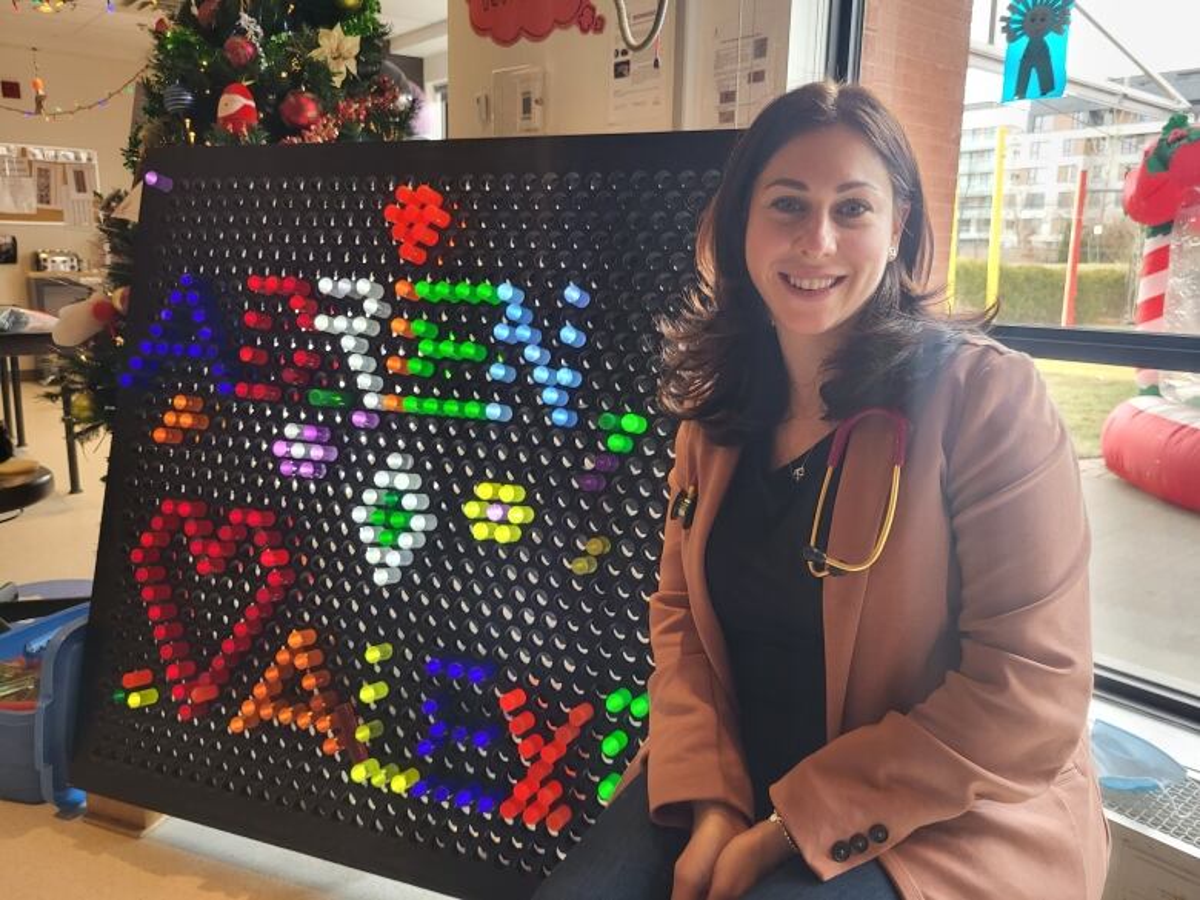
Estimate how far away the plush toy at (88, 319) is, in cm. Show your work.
Edge pixels: (52, 335), (124, 302)
Physical size ≈ 16.6 cm
Size in the image = √((124 − 52)² + (335 − 302)²) = 79 px
Focal length ≈ 960 px
Distance from the camera = focal length × physical size / size in the image = 960 × 16.6 / 79 = 201.7 cm
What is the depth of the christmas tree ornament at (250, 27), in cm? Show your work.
Edge pixels: (241, 8), (260, 51)
Physical size ≈ 9.6 cm
Size in the image = √((260 − 241)² + (51 − 8)²) = 47 px
Distance from the camera = focal length × physical size / size in the image = 960 × 9.6 / 47 = 196.1 cm
